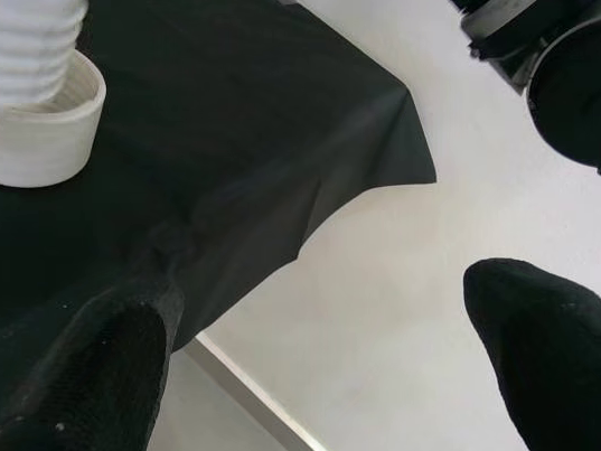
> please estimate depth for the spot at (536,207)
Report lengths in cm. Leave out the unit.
53.4
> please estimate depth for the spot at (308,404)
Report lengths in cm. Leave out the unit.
88.6
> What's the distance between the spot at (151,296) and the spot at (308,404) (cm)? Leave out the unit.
87.0
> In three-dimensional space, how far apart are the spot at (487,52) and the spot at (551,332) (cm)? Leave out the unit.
17.2
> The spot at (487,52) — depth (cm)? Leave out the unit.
21.0
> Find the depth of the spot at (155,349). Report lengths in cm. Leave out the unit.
8.4
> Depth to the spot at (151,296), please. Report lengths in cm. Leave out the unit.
8.5
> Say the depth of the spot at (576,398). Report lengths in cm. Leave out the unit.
6.8
